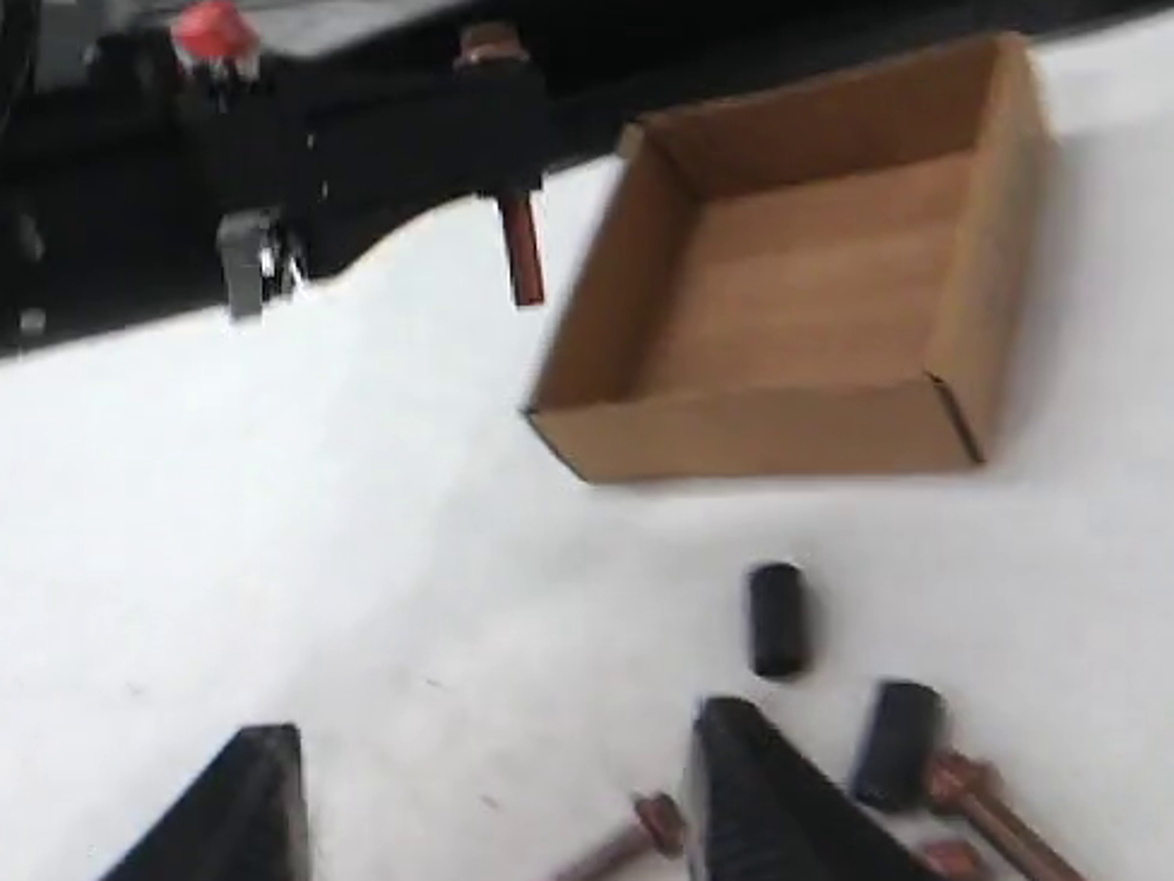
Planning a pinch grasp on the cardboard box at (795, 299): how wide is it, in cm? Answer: Around 16cm across.
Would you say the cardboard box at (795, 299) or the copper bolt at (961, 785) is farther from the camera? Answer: The more distant is the cardboard box.
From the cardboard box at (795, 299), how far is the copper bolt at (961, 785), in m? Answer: ~0.21m
